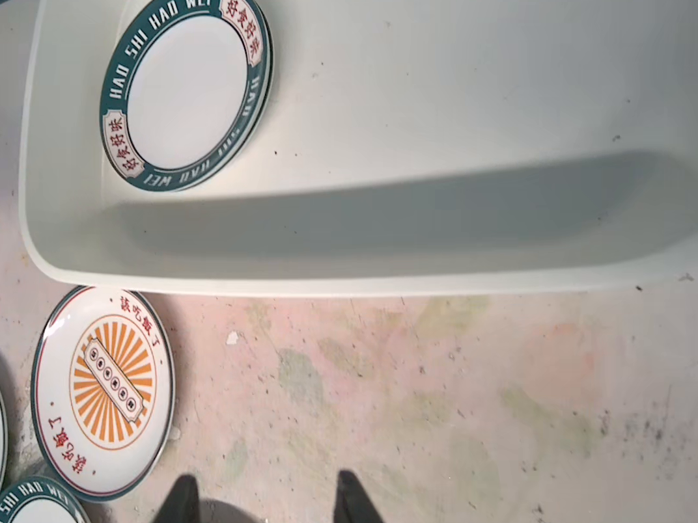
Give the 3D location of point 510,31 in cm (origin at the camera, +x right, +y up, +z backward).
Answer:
(10.0, 14.1, -31.1)

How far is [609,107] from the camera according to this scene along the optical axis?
29.5 cm

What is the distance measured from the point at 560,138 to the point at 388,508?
24.3 cm

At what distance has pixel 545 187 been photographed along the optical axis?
298 millimetres

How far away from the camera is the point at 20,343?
0.421m

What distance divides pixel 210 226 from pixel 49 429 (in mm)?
250

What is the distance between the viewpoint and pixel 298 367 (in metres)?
0.334

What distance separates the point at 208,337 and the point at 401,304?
160mm

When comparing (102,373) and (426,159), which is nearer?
(426,159)

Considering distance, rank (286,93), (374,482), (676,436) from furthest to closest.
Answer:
(286,93) → (374,482) → (676,436)

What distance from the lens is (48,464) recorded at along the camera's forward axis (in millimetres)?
367

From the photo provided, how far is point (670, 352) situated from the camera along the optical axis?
283 mm

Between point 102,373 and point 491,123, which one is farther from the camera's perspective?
point 102,373

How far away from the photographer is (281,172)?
34.7cm

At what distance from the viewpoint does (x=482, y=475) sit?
298 mm

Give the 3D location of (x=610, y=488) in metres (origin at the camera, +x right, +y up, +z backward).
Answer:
(0.135, -0.114, -0.282)

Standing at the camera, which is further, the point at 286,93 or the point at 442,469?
the point at 286,93

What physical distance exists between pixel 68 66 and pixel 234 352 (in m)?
0.288

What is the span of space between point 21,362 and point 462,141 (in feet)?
1.554

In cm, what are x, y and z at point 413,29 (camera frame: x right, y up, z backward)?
(4.3, 15.7, -32.8)

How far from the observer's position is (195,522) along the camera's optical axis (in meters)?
0.089

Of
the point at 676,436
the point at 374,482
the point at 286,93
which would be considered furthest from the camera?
the point at 286,93

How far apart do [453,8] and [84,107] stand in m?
0.323
